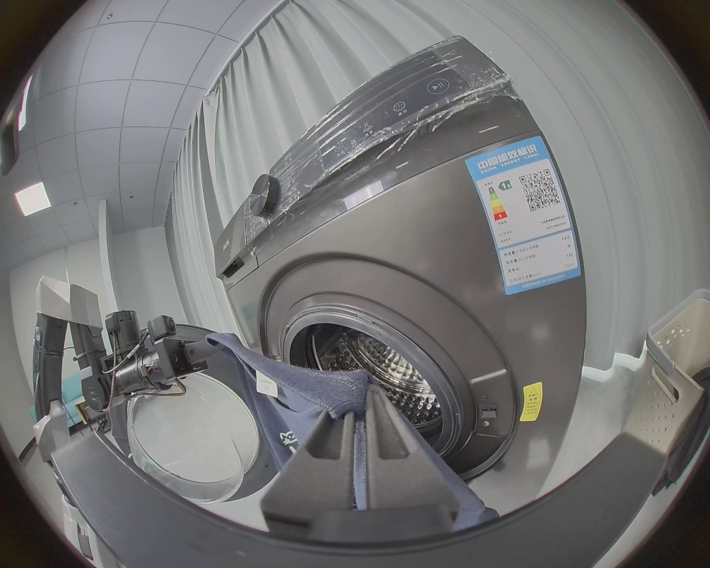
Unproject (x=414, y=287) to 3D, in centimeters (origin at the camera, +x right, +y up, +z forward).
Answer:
(5.6, -0.4, 17.7)

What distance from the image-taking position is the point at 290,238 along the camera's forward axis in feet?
0.781

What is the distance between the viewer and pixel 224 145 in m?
1.043

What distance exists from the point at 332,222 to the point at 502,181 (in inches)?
6.31

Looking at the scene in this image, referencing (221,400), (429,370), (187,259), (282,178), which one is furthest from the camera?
(187,259)

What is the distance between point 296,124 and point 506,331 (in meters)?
1.146

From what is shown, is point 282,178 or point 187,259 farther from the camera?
point 187,259

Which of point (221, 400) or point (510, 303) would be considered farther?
point (221, 400)

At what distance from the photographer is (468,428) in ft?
0.592

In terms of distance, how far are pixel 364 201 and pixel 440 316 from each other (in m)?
0.131

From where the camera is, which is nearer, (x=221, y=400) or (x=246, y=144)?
(x=221, y=400)

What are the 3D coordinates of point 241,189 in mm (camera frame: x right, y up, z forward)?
(-744, 611, 1065)

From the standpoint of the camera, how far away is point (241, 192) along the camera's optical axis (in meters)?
1.070

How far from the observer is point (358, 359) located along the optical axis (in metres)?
0.637

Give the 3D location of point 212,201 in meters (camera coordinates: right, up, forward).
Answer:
(-1.092, 0.626, 1.185)

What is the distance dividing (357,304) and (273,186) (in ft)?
0.615

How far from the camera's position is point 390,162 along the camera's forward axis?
0.487 ft

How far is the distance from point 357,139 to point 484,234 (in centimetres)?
13.9

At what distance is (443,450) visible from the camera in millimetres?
204

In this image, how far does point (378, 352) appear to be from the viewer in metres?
0.604

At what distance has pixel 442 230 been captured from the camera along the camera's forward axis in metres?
0.146

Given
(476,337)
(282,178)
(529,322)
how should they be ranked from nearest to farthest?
(529,322), (476,337), (282,178)

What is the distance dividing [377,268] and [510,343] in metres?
0.144
